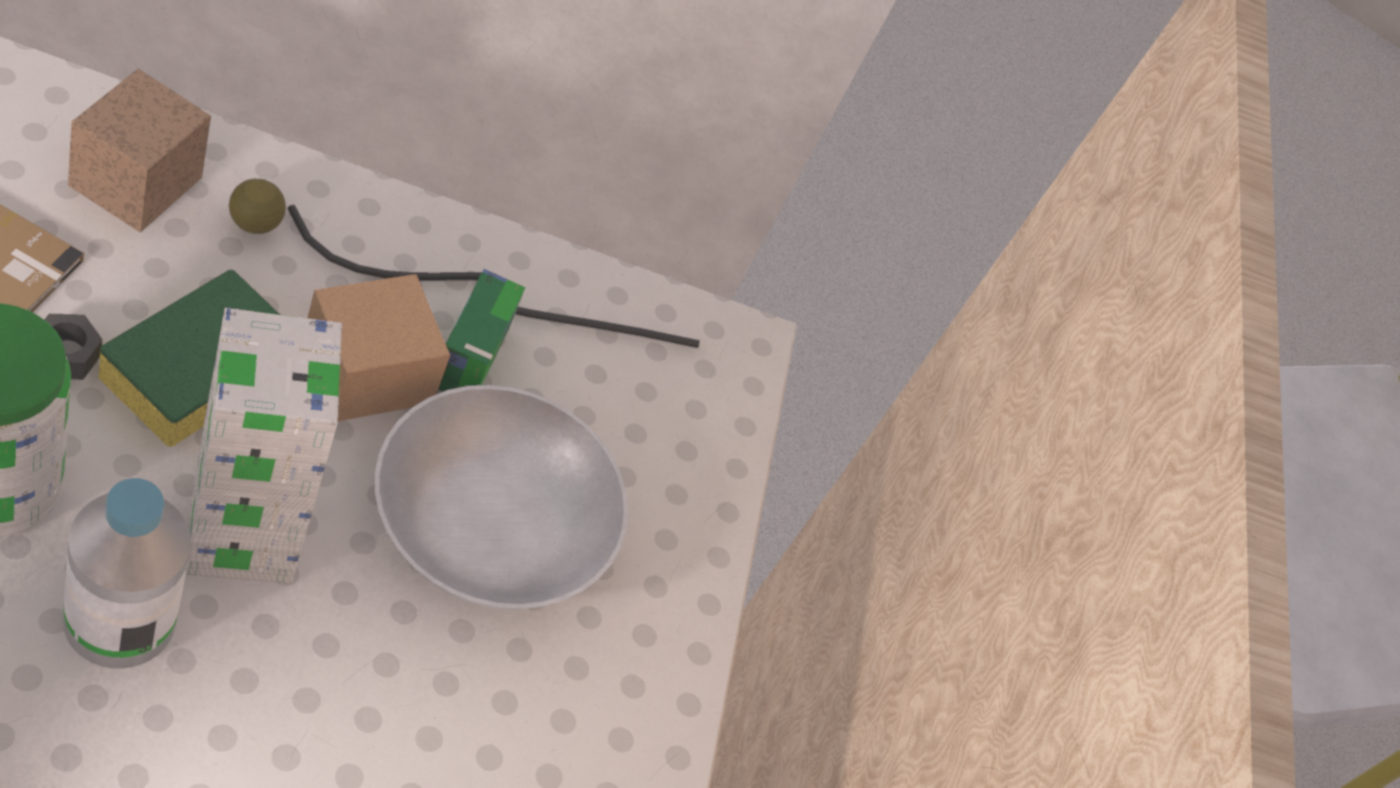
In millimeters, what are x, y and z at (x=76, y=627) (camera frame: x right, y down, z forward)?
(-365, 137, 1036)

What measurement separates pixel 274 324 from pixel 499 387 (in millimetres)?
233

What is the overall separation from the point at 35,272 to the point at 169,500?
0.190 m

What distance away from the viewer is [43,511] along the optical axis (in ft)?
3.562

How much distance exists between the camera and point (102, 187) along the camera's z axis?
1.227m

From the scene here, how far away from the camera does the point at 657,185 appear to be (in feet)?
5.699

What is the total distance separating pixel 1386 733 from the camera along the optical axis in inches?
96.33

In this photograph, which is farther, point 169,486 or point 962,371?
point 962,371

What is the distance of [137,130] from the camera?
3.954ft

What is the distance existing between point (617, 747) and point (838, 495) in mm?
457

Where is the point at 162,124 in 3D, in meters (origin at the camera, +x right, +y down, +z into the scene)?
(-0.369, -0.185, 1.215)

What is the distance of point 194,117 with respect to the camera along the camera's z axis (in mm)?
1227

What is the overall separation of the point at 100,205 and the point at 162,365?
0.165m

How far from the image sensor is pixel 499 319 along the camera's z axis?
4.052 ft

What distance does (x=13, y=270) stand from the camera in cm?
118.1

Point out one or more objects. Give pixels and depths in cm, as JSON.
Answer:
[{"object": "box", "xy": [263, 444], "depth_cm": 99.4}, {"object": "sponge", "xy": [175, 357], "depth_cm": 115.3}]

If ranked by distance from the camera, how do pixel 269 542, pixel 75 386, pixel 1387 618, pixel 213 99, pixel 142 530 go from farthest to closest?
pixel 1387 618 → pixel 213 99 → pixel 75 386 → pixel 269 542 → pixel 142 530

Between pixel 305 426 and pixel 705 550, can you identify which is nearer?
pixel 305 426
